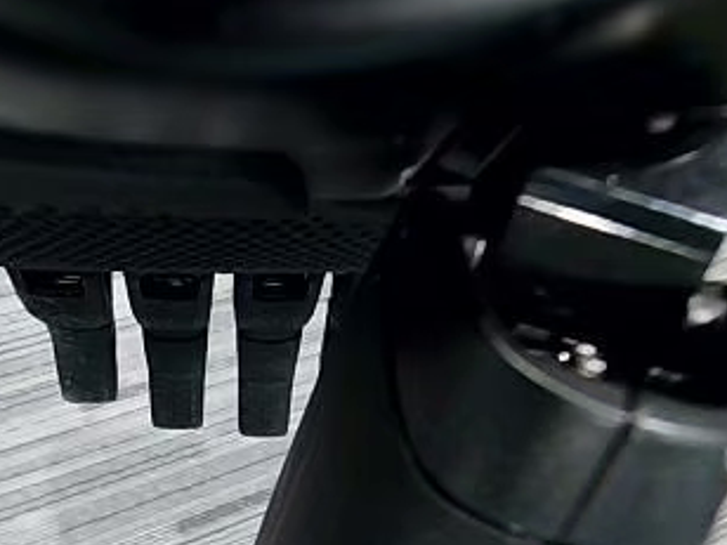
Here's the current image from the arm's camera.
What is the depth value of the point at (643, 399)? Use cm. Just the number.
5.8

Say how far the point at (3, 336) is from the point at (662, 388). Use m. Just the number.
0.563

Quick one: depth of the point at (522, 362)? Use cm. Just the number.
5.8

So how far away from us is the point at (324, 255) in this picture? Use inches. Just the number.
3.2

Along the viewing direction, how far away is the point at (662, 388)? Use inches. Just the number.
2.4

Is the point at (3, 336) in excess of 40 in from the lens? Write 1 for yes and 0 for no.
0

